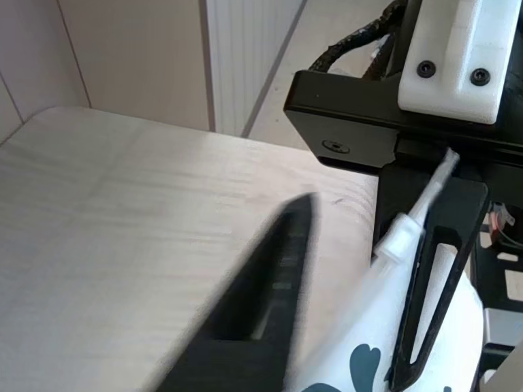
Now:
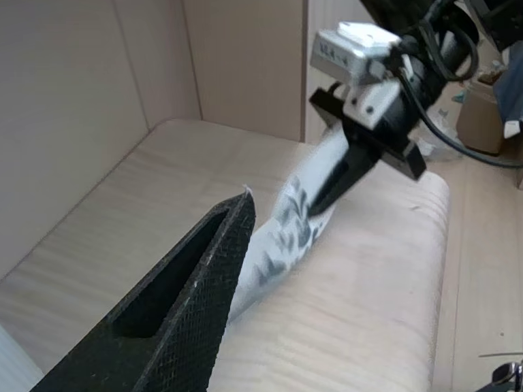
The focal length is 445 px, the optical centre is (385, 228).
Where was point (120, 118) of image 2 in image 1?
out of view
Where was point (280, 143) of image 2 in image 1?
[185, 134]
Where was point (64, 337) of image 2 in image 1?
out of view
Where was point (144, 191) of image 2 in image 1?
[17, 195]
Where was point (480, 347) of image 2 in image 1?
hidden
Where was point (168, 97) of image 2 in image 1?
[44, 82]
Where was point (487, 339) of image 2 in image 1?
hidden
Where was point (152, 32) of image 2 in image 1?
[11, 2]
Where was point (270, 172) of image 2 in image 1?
[179, 167]
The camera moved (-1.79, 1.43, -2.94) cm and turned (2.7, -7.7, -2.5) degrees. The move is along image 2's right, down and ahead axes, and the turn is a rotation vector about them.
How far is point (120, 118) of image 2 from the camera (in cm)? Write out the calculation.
In image 1: out of view, so can't triangulate
Depth ~ 45.1 cm
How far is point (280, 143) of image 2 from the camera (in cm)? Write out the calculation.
In image 1: (185, 134)
Lens distortion: small
Corrected for the turn = (185, 134) rotated by (-2.7, 7.7, 2.5) degrees = (258, 153)
Parallax in x = 258 - 280 = -22 px
Pixels from centre = 258 - 385 = -127 px
Depth = (focal length * move right - pixels from centre * move ahead) / parallax = (445 * (-1.79) - (-127) * (-2.94)) / (-22) = (-796.55 - 373.38) / (-22) = -1169.93 / (-22) = 53.2 cm
